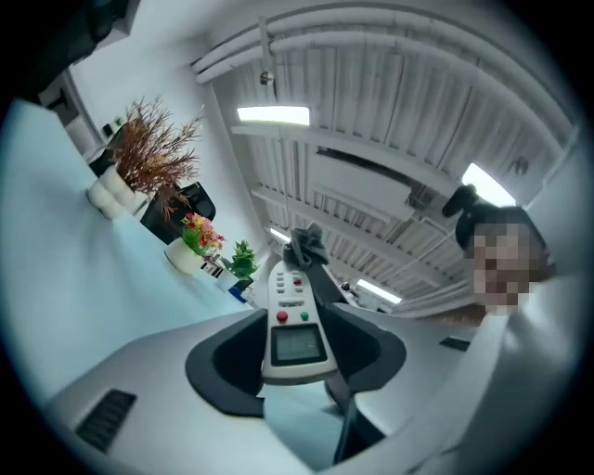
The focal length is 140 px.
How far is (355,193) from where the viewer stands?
231.9 cm

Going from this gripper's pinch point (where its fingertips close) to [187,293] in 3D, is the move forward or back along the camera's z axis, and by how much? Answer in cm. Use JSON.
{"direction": "forward", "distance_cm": 17.3}

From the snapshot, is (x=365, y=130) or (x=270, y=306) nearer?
(x=270, y=306)

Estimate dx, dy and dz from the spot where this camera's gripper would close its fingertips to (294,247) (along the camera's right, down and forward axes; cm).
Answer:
(-1.0, -4.0, 5.2)

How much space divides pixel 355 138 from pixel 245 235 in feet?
13.603

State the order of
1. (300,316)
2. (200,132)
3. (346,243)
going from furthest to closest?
(346,243)
(200,132)
(300,316)

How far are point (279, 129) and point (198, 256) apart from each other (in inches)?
100.20

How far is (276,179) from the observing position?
3612mm

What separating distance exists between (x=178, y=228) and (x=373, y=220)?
130.45 inches

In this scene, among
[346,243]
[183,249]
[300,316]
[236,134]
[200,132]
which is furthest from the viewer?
[346,243]

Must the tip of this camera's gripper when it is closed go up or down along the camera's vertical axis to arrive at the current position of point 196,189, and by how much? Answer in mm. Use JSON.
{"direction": "up", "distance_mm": 376}

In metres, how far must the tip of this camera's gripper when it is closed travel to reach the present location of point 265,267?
5.819

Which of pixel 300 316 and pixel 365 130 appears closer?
pixel 300 316

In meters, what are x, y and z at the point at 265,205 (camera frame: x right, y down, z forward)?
(-1.065, -1.080, 4.840)

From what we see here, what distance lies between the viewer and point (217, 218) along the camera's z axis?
3.431 meters

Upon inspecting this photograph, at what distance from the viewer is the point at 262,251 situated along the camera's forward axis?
5.805 metres

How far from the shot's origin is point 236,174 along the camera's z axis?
3.344 m

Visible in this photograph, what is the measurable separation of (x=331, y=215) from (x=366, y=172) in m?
1.704

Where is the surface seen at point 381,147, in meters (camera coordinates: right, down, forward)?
(1.222, -1.272, 1.630)

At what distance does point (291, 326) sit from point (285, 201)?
384.5 centimetres

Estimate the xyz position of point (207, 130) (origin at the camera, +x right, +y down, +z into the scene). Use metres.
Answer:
(-1.787, -2.137, 2.164)

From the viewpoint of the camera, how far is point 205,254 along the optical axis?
43.5 centimetres

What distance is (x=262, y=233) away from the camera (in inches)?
216.71

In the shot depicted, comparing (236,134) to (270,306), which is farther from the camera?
(236,134)

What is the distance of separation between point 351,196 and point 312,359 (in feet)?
8.932

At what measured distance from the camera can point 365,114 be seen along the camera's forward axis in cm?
150.7

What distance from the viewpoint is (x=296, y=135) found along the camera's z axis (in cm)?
205.7
